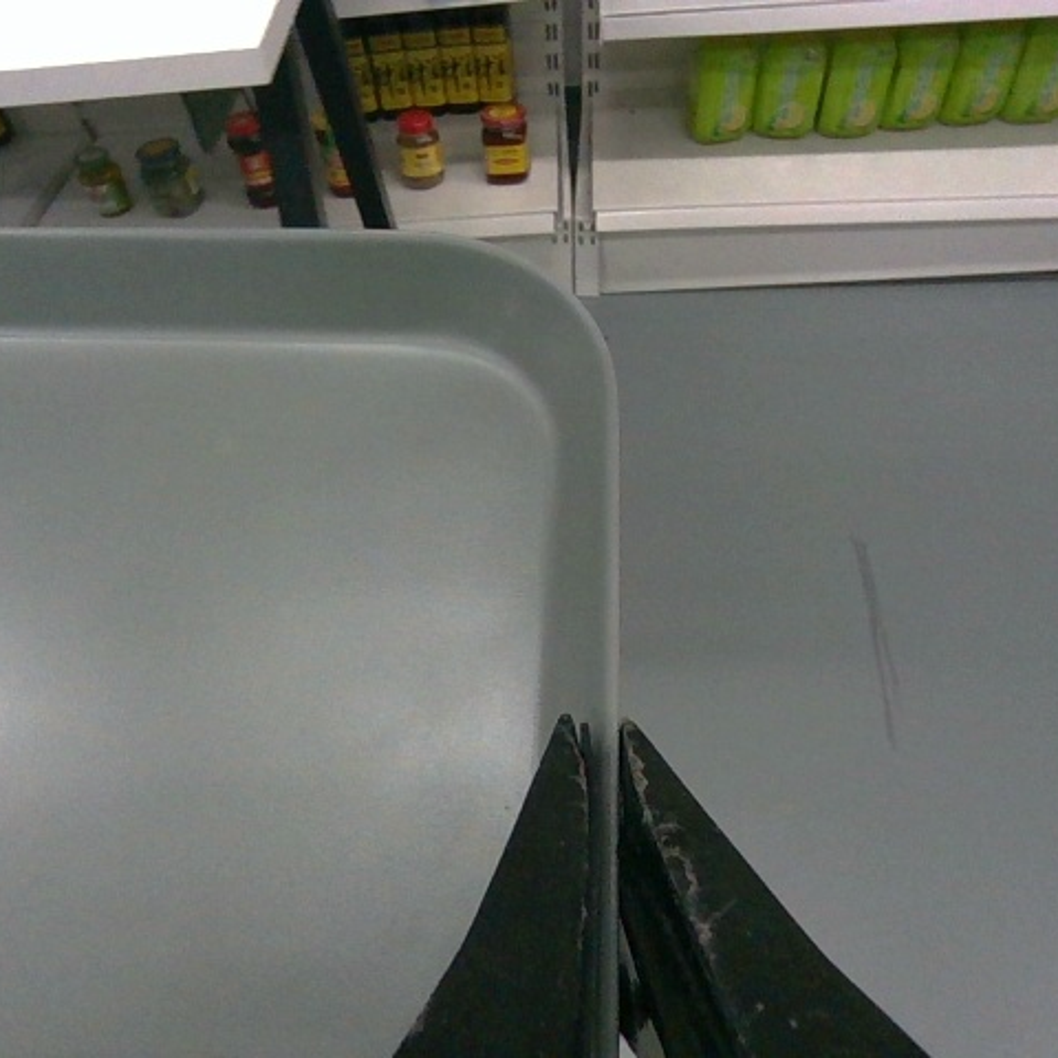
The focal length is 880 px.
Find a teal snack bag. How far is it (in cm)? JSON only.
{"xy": [867, 54], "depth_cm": 133.4}
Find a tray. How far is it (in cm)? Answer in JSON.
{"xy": [201, 545], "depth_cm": 12.6}
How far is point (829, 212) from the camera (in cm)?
134.0
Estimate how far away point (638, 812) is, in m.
0.080
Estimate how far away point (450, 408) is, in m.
0.138
